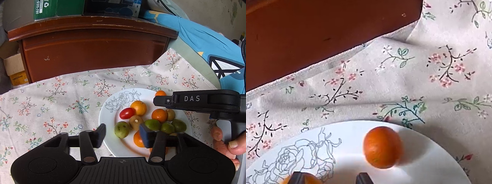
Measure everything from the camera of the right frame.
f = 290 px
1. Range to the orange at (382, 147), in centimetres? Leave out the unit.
18.9
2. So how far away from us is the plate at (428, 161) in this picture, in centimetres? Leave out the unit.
18.9
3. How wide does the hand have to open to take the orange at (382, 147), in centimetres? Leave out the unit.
2.8
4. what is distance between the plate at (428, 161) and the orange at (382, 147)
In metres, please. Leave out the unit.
0.035
